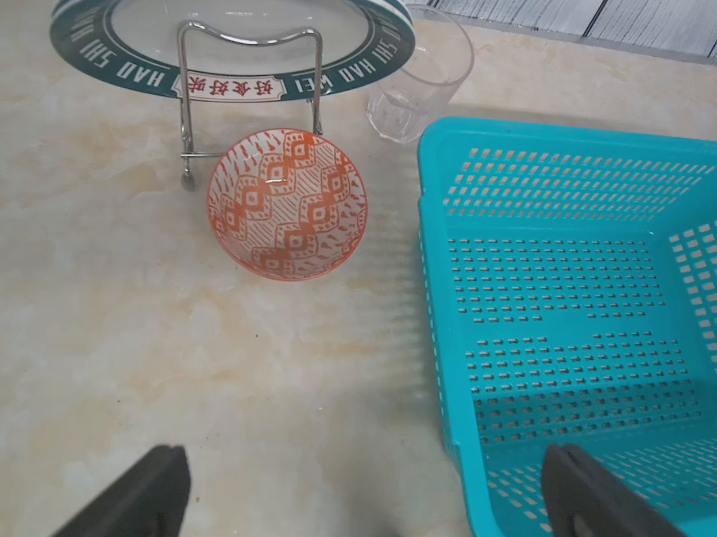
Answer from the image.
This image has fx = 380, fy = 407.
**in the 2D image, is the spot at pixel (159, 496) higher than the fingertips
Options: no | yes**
no

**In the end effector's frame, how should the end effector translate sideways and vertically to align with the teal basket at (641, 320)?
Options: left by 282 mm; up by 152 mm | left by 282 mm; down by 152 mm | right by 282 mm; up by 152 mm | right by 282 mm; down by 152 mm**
right by 282 mm; down by 152 mm

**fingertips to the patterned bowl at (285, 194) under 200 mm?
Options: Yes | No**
No

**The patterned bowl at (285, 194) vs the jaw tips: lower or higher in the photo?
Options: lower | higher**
higher

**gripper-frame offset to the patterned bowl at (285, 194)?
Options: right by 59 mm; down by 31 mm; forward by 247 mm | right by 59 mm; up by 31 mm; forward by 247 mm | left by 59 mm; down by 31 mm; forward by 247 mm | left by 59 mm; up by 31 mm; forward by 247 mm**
left by 59 mm; down by 31 mm; forward by 247 mm

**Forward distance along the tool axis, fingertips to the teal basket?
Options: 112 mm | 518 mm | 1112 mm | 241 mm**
241 mm

